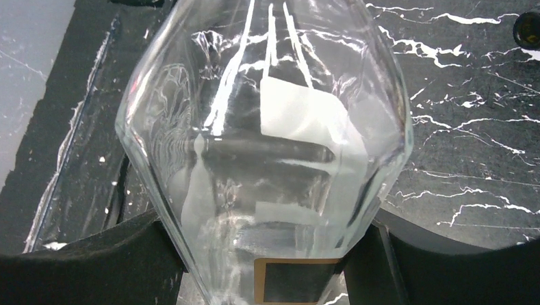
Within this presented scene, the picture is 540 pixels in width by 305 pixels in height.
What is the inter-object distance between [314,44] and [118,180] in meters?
0.277

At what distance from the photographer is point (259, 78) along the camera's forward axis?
71mm

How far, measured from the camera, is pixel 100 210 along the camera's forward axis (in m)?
0.286

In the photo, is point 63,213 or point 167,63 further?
point 63,213

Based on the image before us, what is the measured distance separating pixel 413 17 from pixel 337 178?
304 mm

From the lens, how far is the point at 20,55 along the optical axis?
0.346m

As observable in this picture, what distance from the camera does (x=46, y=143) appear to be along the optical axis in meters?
0.308

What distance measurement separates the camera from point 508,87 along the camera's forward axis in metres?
0.270

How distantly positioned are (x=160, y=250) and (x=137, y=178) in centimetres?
21.9

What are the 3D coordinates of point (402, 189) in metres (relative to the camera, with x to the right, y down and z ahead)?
(0.114, 0.032, 0.255)

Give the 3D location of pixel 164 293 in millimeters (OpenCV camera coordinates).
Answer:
(-36, 48, 101)

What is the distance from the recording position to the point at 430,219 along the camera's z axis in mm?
246

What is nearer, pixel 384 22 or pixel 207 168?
pixel 207 168

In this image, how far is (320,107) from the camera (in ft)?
0.233

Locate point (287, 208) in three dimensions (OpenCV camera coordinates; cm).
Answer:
(0.4, 1.4, 7.3)

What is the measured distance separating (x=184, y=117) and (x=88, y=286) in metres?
0.041

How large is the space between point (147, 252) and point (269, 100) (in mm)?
59

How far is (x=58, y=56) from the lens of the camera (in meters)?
0.339

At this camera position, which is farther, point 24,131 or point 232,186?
point 24,131

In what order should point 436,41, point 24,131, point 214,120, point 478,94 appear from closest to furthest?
point 214,120 < point 478,94 < point 436,41 < point 24,131

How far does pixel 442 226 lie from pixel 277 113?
0.772 feet

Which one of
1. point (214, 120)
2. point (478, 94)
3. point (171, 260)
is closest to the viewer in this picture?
point (214, 120)

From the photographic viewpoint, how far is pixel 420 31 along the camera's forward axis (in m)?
0.296
